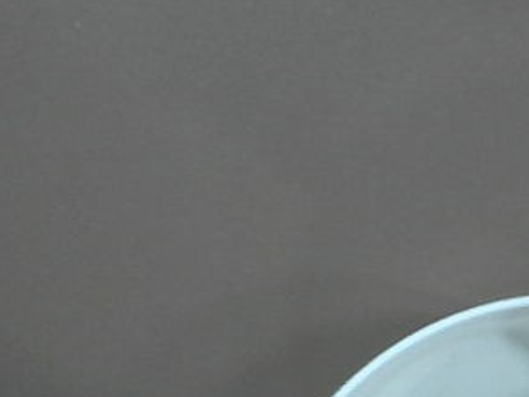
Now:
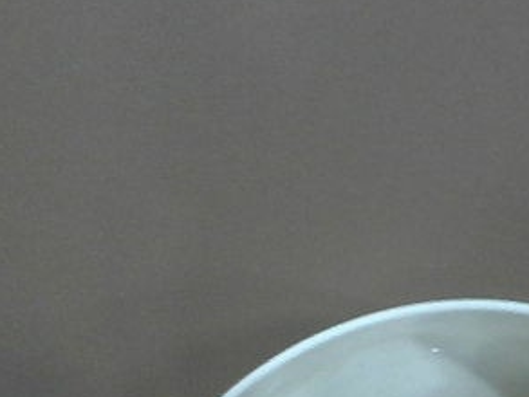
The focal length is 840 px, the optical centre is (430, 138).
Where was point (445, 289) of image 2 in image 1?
out of view
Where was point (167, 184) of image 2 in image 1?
[278, 193]
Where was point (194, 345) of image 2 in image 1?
[302, 339]
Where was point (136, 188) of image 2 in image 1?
[251, 196]
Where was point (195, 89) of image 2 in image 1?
[305, 107]
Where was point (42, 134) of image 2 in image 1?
[167, 146]
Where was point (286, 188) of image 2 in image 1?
[385, 197]
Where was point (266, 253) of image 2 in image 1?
[367, 256]
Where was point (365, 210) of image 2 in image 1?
[457, 218]
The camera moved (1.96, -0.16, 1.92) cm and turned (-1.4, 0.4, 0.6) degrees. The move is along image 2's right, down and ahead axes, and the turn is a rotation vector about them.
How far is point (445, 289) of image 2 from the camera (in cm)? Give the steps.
Same point in image 1: out of view, so can't triangulate
Depth by eye ≈ 18.5 cm
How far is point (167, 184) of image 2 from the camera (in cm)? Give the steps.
Same point in image 1: (278, 193)
Lens distortion: small
With the camera's turn undone = (278, 193) rotated by (1.4, -0.4, -0.6) degrees = (273, 174)
Shift in x = 273 − 167 = 106 px
Pixels from centre = 273 − 430 = -157 px
Depth = (focal length × move right − pixels from centre × move ahead) / shift = (840 × 1.96 − (-157) × 1.92) / 106 = (1646.4 − (-301.44)) / 106 = 1947.84 / 106 = 18.4 cm
